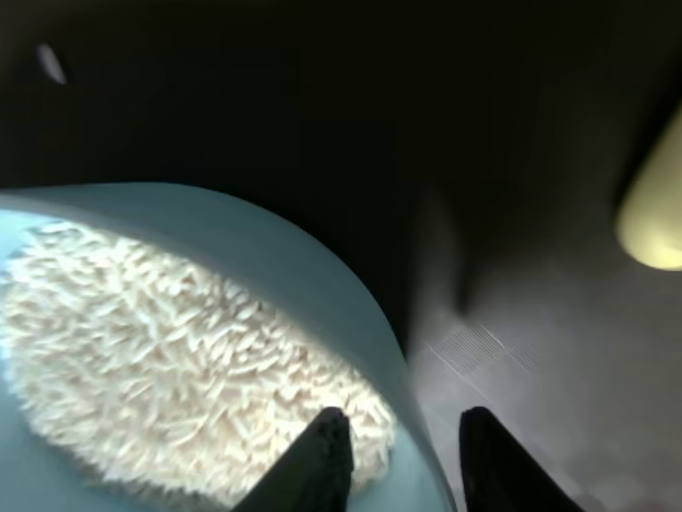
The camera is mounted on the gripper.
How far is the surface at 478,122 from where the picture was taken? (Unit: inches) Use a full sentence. The z-distance from the camera to the surface at 478,122 is 3.6 in.
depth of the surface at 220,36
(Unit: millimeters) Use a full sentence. Along the camera's viewing axis, the surface at 220,36 is 93 mm out.
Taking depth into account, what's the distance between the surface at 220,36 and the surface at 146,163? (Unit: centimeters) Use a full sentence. A string stretched from the surface at 220,36 to the surface at 146,163 would measure 3.0 cm.
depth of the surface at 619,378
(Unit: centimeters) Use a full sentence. From the lens, the surface at 619,378 is about 10.9 cm away.
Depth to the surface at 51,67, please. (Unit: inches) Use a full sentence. Measured from the camera, the surface at 51,67 is 3.9 in away.
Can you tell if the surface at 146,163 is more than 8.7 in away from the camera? nope
